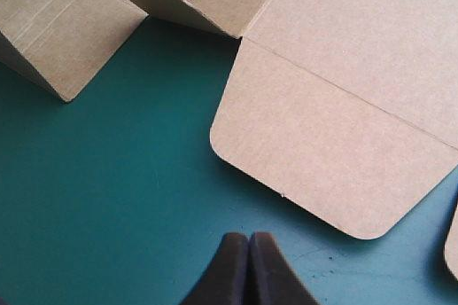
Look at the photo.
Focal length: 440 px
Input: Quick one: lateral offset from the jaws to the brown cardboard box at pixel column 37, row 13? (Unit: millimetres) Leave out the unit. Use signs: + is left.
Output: 179
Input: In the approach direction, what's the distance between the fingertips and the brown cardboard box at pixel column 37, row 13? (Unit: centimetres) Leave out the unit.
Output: 29.3
